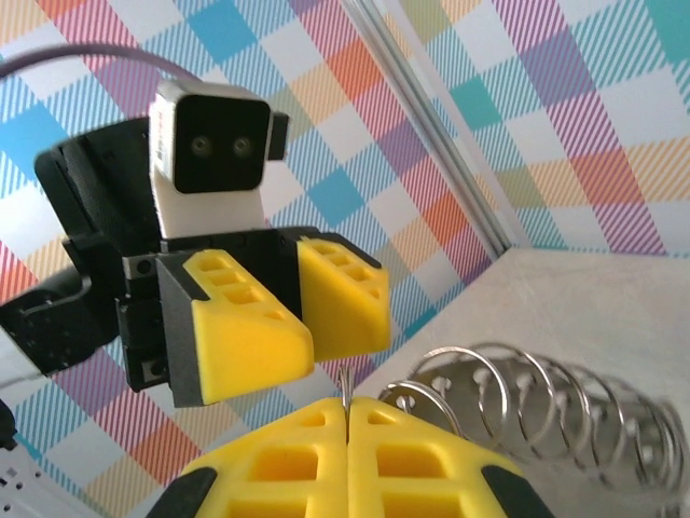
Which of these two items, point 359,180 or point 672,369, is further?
point 359,180

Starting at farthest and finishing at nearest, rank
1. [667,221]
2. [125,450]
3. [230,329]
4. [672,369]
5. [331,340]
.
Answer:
[125,450] → [667,221] → [672,369] → [331,340] → [230,329]

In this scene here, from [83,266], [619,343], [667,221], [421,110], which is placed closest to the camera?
[83,266]

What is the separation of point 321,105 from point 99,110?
37.3 cm

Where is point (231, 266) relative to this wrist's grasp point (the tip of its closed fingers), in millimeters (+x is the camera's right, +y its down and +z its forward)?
(-42, -33, 64)

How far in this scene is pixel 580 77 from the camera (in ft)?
1.816

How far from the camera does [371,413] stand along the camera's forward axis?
0.082 metres

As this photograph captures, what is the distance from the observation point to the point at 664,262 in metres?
0.586

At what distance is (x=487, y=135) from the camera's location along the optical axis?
76.3 cm

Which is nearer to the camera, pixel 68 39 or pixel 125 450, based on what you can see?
pixel 68 39

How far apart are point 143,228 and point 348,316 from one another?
13.7 centimetres

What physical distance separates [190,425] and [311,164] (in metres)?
0.519

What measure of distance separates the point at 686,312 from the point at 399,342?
49.1 cm

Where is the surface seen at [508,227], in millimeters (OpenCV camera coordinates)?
(354, -70, 888)

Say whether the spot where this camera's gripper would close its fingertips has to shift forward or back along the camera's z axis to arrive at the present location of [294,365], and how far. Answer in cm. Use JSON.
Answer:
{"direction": "forward", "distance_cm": 3.4}

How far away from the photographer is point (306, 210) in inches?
31.18

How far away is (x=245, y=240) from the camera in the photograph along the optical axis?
0.195 meters

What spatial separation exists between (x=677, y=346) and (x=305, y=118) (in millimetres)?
648

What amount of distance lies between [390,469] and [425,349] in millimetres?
706

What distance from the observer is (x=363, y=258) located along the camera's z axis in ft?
0.612

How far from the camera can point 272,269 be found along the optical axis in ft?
0.668

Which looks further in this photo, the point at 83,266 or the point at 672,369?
the point at 672,369

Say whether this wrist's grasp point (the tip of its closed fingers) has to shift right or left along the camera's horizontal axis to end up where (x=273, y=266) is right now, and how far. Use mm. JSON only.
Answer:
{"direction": "left", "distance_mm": 33}

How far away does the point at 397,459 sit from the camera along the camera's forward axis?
7.2cm

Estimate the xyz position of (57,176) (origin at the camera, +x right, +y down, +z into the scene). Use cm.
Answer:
(-16.0, -4.7, 23.7)

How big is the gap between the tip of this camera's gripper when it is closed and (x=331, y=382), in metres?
0.768

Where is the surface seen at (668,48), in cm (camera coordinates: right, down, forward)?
(35.6, -23.0, 45.5)
